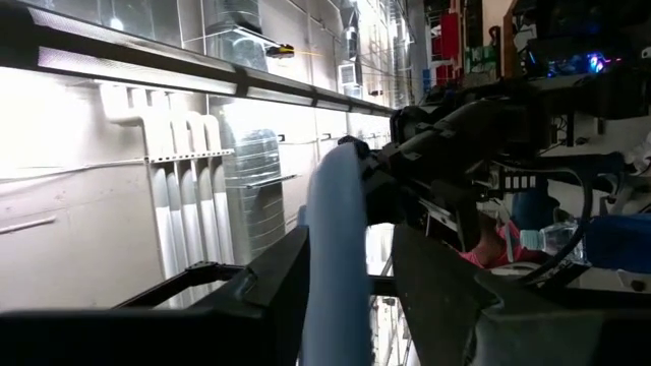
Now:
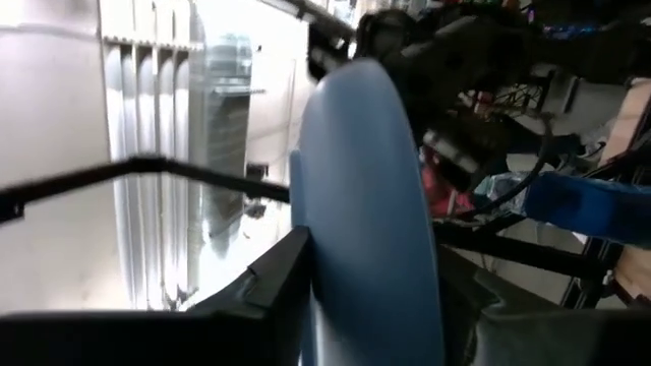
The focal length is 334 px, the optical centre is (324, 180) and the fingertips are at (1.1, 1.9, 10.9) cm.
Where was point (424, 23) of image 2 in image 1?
[438, 112]
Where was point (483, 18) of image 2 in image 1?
[489, 101]
